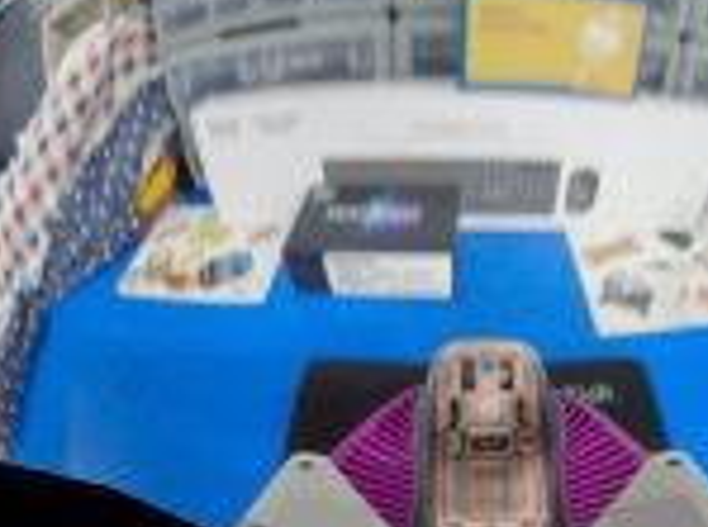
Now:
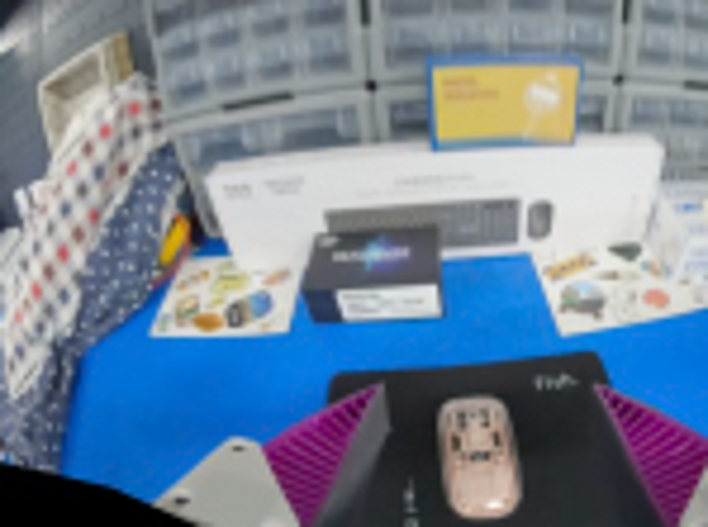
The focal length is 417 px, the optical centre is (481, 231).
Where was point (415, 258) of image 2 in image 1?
[427, 223]
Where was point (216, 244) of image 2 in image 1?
[202, 193]
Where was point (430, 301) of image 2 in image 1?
[440, 277]
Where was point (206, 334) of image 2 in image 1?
[174, 295]
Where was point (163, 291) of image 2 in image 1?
[139, 243]
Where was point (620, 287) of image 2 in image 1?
[669, 280]
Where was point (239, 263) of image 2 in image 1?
[223, 215]
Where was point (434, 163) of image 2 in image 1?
[461, 108]
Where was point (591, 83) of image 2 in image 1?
[653, 36]
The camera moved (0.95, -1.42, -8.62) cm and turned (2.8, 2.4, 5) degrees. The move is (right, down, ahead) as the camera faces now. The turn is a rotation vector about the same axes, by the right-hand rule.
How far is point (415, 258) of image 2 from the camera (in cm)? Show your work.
In image 1: (427, 223)
Lens distortion: small
With the camera's turn undone = (427, 223) rotated by (-2.8, -2.4, -5) degrees = (410, 249)
Parallax in y = 249 - 258 = -9 px, too small to triangulate
Estimated depth ≈ 42.9 cm
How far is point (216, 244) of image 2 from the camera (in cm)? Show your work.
In image 1: (202, 193)
Lens distortion: too large to triangulate
Estimated depth ≈ 53.7 cm
